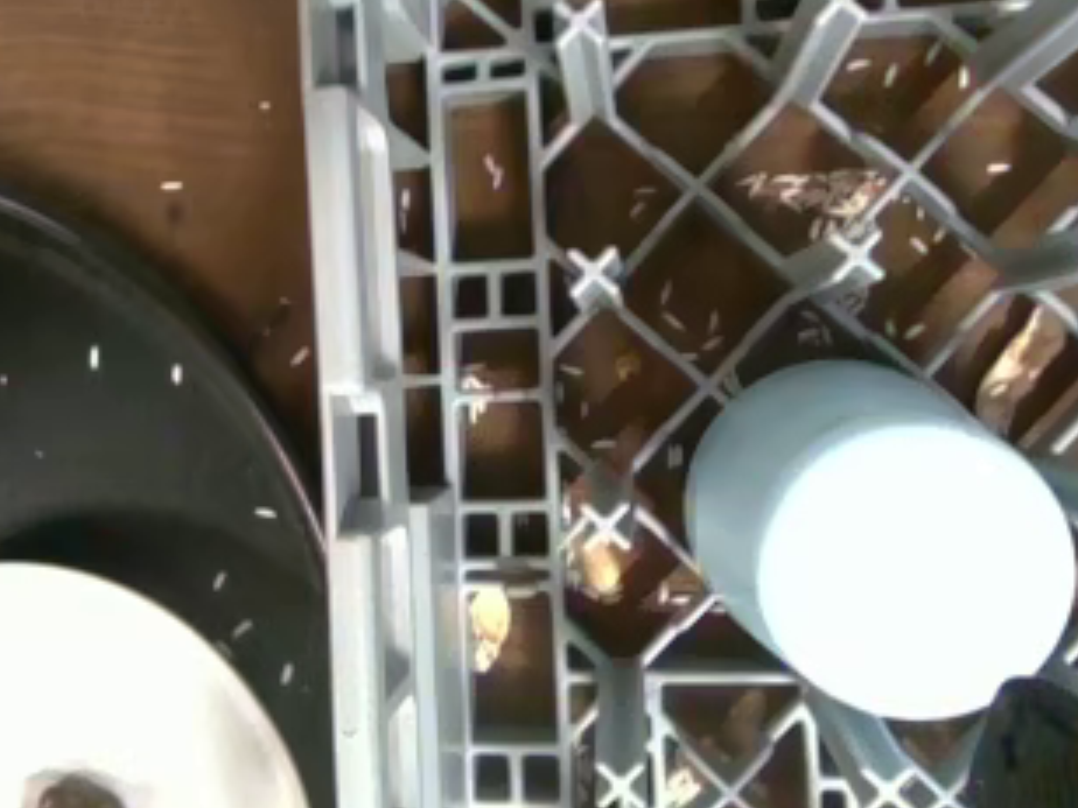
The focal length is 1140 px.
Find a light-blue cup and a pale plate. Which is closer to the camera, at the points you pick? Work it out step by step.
Light-blue cup: at (880, 529), depth ≈ 20.9 cm
Pale plate: at (40, 680), depth ≈ 35.1 cm
Depths: 20.9 < 35.1
Closer: light-blue cup
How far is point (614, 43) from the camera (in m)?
0.313
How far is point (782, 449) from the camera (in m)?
0.228
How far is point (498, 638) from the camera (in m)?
0.325
